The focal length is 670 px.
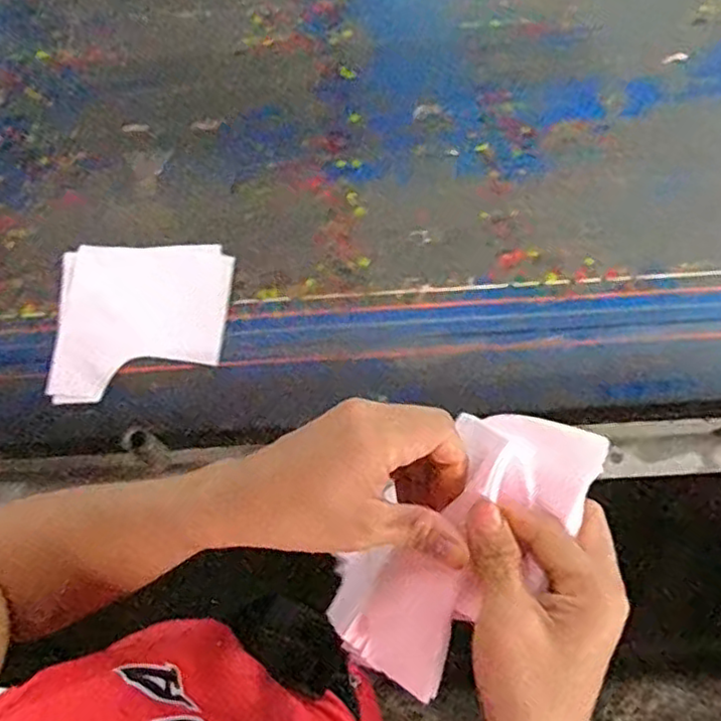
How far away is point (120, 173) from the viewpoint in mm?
691

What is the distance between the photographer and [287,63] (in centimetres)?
74.3

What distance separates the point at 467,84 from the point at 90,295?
44.6cm

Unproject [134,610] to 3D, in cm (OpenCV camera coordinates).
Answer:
(-18.2, 20.2, 52.0)

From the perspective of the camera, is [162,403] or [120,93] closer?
[162,403]

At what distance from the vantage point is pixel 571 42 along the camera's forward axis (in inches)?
29.98

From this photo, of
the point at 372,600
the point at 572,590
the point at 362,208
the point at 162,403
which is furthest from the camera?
the point at 362,208

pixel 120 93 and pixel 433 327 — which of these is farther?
pixel 120 93

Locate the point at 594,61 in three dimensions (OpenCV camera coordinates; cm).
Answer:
(25.0, -31.9, 75.5)

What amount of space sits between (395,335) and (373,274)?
2.65 inches

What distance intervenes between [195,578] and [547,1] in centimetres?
71.8

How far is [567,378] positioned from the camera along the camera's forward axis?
61.4 cm

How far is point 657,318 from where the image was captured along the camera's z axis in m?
0.641

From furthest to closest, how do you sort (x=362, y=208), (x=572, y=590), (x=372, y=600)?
1. (x=362, y=208)
2. (x=372, y=600)
3. (x=572, y=590)

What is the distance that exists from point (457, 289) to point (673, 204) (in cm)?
23.4

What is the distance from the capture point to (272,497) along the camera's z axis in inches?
13.16

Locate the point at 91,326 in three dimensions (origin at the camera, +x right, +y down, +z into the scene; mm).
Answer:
(-249, -30, 611)

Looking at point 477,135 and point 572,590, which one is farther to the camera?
point 477,135

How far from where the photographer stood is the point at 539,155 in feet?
2.309

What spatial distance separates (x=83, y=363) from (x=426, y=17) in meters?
0.533

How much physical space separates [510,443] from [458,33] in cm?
57.4

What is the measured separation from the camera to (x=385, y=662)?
0.374 metres

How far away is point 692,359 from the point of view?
0.622 metres
